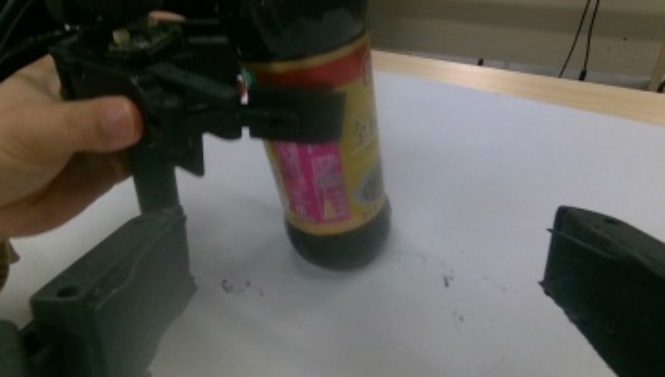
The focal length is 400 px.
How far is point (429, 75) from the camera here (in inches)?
19.24

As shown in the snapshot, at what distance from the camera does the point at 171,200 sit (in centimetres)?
21.1

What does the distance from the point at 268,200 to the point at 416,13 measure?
1458 mm

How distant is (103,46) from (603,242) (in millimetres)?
195

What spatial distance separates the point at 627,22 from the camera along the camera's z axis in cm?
118.4

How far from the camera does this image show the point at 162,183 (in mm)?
202

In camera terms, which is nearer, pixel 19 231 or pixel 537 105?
pixel 19 231

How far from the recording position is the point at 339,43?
0.521 ft

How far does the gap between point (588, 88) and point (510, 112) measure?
119 millimetres

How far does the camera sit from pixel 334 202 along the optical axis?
0.20 m

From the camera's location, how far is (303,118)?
16.3cm

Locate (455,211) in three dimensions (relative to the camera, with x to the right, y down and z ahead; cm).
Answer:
(8.3, 1.6, 27.1)

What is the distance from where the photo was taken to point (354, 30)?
16.1cm

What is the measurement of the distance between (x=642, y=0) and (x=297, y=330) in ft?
4.66

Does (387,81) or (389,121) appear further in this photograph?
(387,81)

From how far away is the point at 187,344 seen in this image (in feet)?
0.71

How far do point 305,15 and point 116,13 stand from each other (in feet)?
0.29

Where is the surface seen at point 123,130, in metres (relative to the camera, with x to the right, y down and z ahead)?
(-0.083, -0.023, 0.158)

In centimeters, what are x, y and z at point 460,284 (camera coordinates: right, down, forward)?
(7.2, 5.4, 22.3)

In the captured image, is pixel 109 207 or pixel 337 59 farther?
pixel 109 207

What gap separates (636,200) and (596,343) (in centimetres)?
22.9

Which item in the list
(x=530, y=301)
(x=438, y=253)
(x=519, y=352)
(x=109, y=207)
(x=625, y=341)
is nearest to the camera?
(x=625, y=341)

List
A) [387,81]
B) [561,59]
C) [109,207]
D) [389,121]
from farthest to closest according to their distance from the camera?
[561,59] → [387,81] → [389,121] → [109,207]
